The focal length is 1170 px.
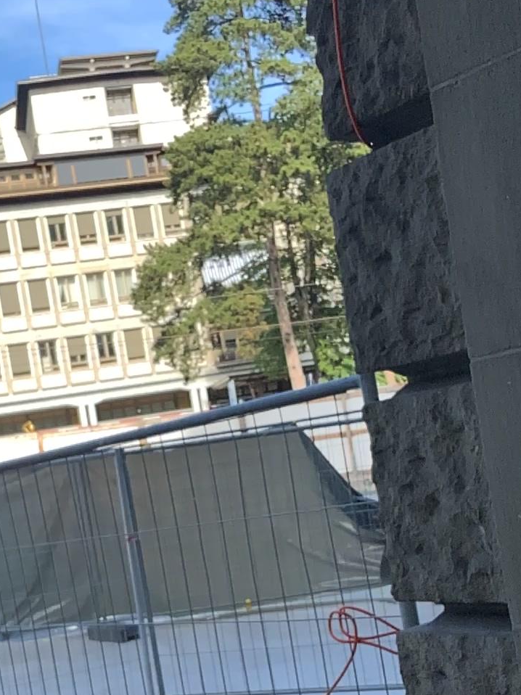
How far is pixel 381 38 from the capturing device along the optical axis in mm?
2375

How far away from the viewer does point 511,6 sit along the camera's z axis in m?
2.07

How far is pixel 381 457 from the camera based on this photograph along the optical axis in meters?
2.54

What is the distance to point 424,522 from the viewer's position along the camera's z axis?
245 cm

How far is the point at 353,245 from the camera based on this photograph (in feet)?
8.47

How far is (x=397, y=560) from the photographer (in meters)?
2.49

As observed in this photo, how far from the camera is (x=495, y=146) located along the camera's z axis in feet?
7.02

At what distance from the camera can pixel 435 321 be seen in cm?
238

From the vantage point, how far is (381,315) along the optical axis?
8.23 feet
